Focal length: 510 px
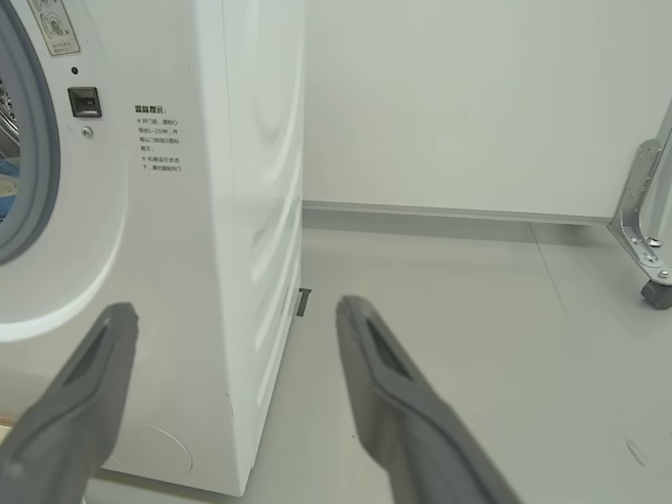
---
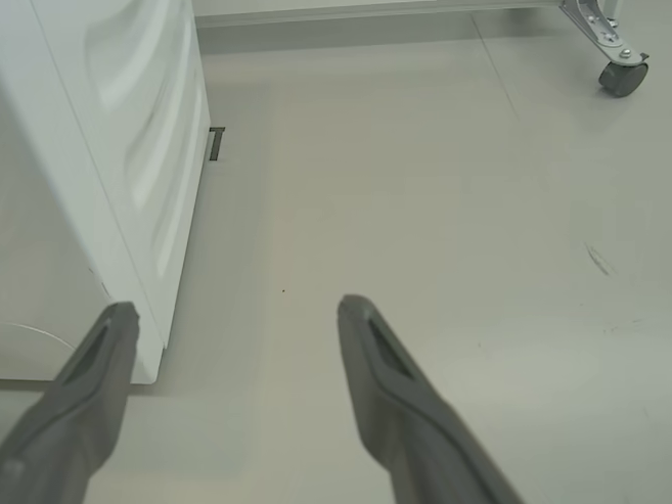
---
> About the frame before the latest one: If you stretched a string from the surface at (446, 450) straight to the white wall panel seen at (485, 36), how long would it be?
889 millimetres.
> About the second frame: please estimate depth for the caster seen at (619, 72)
791 millimetres.
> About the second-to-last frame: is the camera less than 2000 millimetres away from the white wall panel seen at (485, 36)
Yep.
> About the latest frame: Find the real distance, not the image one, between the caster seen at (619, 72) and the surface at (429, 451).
865 millimetres.
